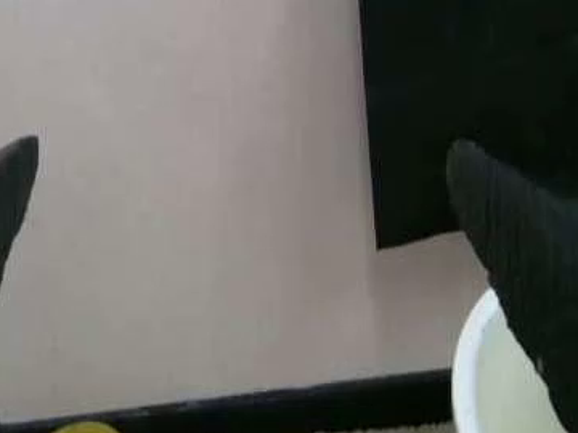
Comparing the spot at (201,425) and the spot at (415,190), the more distant object is the spot at (201,425).
Comparing the spot at (511,382) and the spot at (217,382), the more distant object is the spot at (217,382).
Comparing the spot at (179,177) and the spot at (431,372), the more distant object is the spot at (431,372).
A straight line from the spot at (415,190) to the spot at (431,372) would be 20.8 centimetres long.
The estimated depth of the spot at (334,263) from the camera is 57.4 centimetres.
